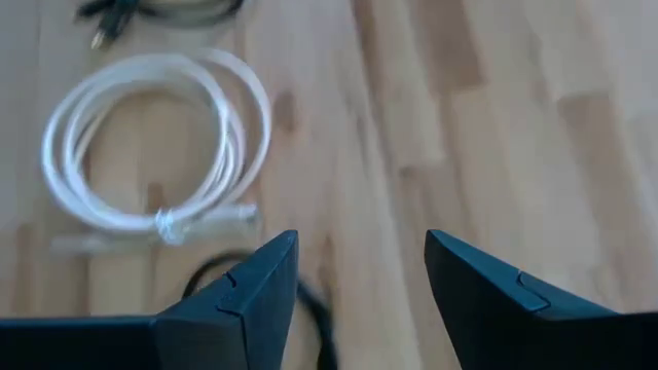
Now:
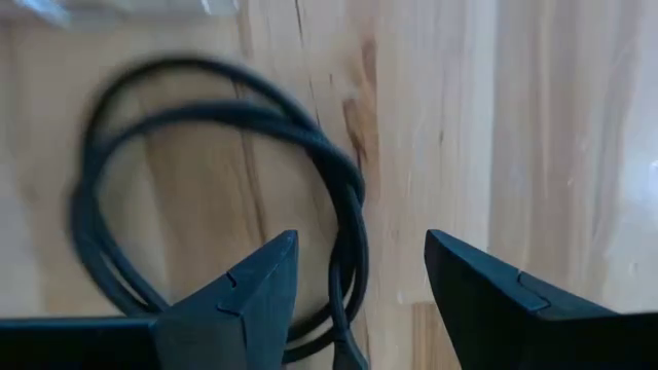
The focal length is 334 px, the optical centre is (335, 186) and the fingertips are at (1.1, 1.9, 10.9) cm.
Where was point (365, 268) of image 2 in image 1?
[335, 360]
